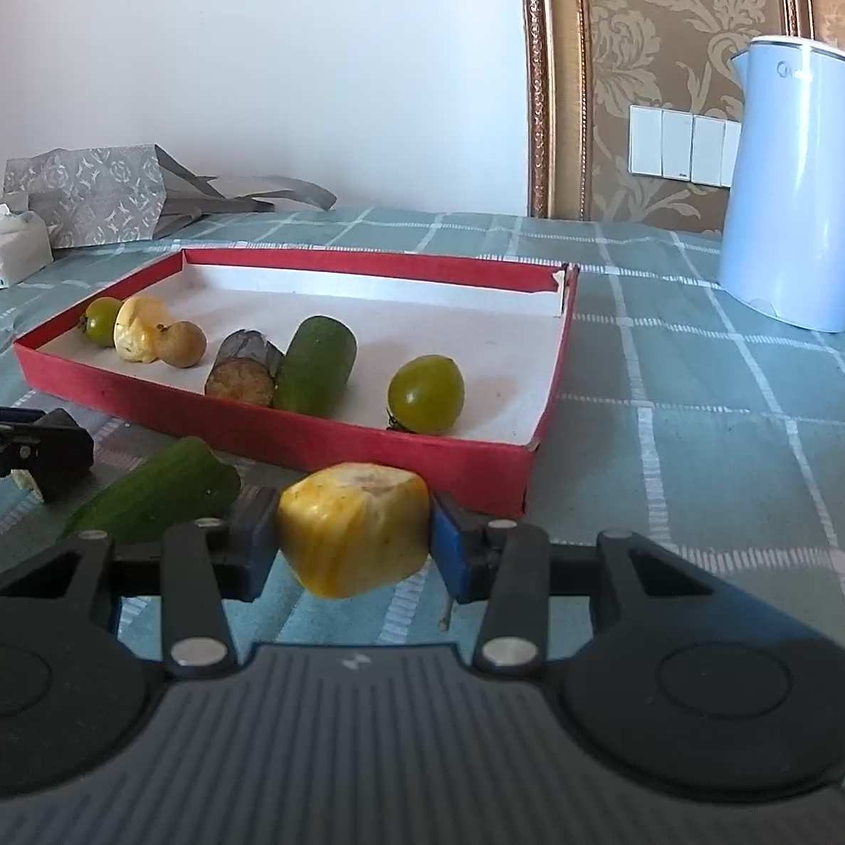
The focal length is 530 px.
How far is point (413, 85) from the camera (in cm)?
69.7
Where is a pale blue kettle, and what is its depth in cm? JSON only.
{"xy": [803, 248], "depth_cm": 29.5}
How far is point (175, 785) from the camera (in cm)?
3.5
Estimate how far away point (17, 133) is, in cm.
95.1
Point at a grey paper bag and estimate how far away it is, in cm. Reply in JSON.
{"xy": [95, 193], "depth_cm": 58.7}
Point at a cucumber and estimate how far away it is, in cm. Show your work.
Pixel: (317, 367)
Opposite edges: (285, 356), (348, 378)
Apparent span = √((348 − 285)² + (378 − 356)²) = 67 px
Actual span ≈ 3.3 cm
Distance from the camera = focal length × actual span / apparent span = 530 × 3.3 / 67 = 26.1 cm
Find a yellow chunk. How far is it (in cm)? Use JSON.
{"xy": [356, 522], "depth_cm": 11.5}
